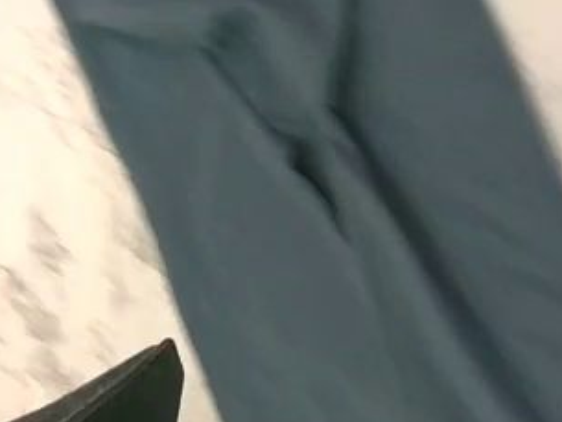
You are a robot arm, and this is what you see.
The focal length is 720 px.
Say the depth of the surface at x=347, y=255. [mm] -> That's 385 millimetres.
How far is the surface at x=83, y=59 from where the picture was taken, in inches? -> Estimated at 19.4 inches.
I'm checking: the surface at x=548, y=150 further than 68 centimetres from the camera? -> No.
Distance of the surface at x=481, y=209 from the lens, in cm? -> About 34.8 centimetres from the camera.
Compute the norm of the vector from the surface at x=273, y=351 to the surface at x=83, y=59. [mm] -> I get 232 millimetres.
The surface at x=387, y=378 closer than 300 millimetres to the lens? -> No.
